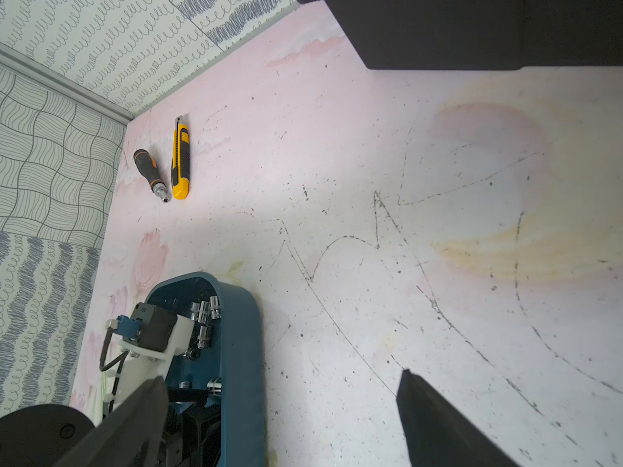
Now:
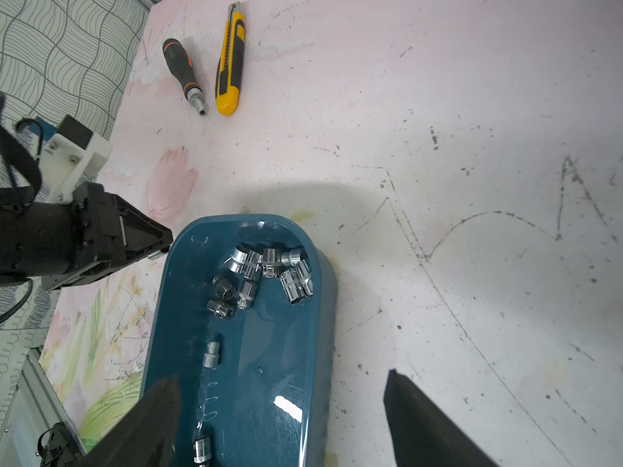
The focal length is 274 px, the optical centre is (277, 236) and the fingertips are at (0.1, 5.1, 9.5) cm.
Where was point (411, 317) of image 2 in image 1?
[307, 325]
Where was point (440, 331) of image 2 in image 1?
[324, 331]
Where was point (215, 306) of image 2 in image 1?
[183, 351]
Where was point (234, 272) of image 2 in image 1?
[194, 320]
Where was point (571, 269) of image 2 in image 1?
[387, 266]
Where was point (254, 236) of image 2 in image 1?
[206, 288]
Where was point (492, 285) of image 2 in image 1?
[348, 289]
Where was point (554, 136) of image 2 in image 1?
[367, 178]
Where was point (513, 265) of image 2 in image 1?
[358, 272]
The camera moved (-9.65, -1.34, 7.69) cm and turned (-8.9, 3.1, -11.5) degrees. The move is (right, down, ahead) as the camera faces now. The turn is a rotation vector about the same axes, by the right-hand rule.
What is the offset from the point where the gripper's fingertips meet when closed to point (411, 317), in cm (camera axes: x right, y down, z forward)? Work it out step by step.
Same point in image 1: (307, 325)
Lens distortion: small
With the camera's turn undone = (307, 325) rotated by (8.9, -3.1, 11.5) degrees = (278, 282)
Disparity in x = 278 - 411 = -133 px
Pixels from centre = 278 - 277 = 1 px
Depth = (focal length × move right - pixels from centre × move ahead) / disparity = (274 × (-9.65) - 1 × 7.69) / (-133) = (-2644.1 - 7.69) / (-133) = -2651.79 / (-133) = 19.9 cm
Right of the camera ≈ 9.7 cm
Down from the camera ≈ 5.5 cm
Offset = (right, down, depth) - fingertips = (9.7, 5.5, 19.9) - (0.1, 5.1, 9.5) = (9.6, 0.4, 10.4) cm
Would closing now pinch that exact spot? no
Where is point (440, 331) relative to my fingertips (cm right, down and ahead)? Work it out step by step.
Same point in image 1: (324, 331)
Lens distortion: small
With the camera's turn undone = (324, 331) rotated by (8.9, -3.1, 11.5) degrees = (293, 291)
Disparity in x = 293 - 440 = -147 px
Pixels from centre = 293 - 277 = 16 px
Depth = (focal length × move right - pixels from centre × move ahead) / disparity = (274 × (-9.65) - 16 × 7.69) / (-147) = (-2644.1 - 123.04) / (-147) = -2767.14 / (-147) = 18.8 cm
Right of the camera ≈ 11.2 cm
Down from the camera ≈ 6.1 cm
Offset = (right, down, depth) - fingertips = (11.2, 6.1, 18.8) - (0.1, 5.1, 9.5) = (11.1, 1.0, 9.3) cm
Would closing now pinch that exact spot? no
